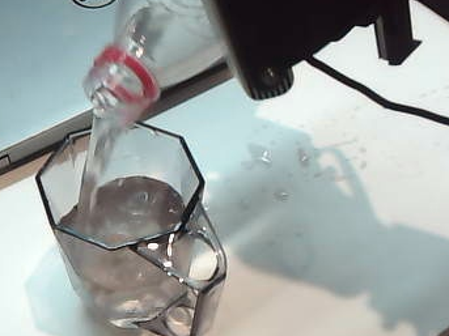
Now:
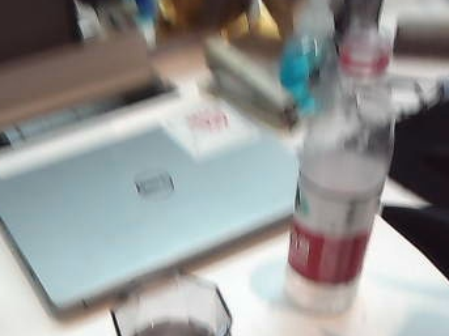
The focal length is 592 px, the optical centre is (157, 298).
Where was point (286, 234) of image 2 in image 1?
hidden
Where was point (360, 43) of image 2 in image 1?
out of view
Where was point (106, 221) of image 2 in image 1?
[32, 46]
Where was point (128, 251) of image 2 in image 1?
[63, 88]
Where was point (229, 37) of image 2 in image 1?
out of view
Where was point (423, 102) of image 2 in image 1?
out of view
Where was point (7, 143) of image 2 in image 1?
out of view
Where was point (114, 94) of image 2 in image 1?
out of view
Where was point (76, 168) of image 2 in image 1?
out of view
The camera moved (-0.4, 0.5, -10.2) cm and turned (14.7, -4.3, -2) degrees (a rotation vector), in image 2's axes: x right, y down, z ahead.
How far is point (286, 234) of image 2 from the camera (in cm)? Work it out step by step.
Same point in image 1: hidden, so can't triangulate
Depth by eye ~ 60.9 cm
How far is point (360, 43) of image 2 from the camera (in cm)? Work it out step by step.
Same point in image 1: out of view, so can't triangulate
Depth by eye ~ 39.7 cm
